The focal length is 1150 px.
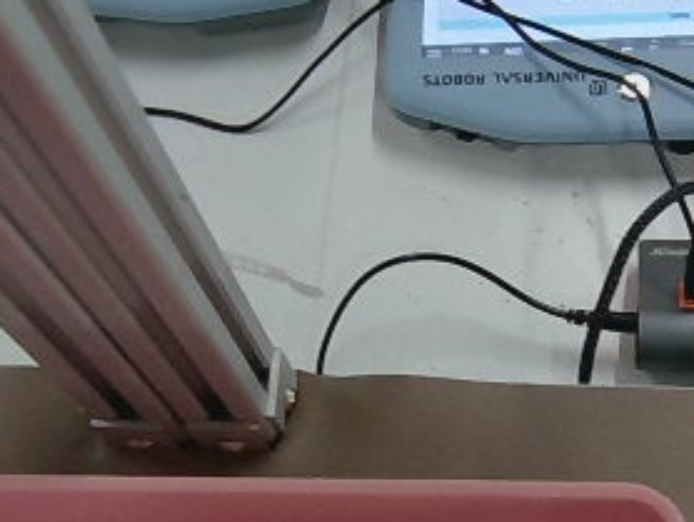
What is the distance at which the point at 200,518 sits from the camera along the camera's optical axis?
327 mm

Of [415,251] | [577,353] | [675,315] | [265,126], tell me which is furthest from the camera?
[265,126]

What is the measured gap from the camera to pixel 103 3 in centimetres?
64.8

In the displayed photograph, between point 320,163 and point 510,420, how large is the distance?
0.784ft

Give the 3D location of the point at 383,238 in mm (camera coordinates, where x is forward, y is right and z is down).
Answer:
(583, 18, -11)

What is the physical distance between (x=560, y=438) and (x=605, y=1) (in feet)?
0.92

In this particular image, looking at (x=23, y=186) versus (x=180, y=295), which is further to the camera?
(x=180, y=295)

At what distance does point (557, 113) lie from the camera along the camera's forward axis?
565mm

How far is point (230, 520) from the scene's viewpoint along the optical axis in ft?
1.07

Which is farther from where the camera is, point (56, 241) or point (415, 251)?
point (415, 251)

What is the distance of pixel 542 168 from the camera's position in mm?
587

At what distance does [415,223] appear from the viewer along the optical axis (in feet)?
1.92

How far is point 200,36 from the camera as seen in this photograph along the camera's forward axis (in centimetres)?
66.5

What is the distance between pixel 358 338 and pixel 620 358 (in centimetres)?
12.6

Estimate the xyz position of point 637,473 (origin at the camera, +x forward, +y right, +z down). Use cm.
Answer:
(39.3, 10.2, 7.4)

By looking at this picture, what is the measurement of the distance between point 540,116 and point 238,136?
0.16m

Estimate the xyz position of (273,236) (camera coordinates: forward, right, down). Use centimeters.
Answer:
(59.6, -3.6, -1.2)

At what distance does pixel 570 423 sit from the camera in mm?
407

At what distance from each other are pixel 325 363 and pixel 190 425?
0.16m

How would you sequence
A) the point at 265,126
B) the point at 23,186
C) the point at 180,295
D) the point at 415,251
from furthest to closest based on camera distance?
1. the point at 265,126
2. the point at 415,251
3. the point at 180,295
4. the point at 23,186

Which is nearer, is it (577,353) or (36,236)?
(36,236)

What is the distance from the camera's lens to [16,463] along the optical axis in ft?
1.43

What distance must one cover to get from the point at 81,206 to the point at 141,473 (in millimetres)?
160
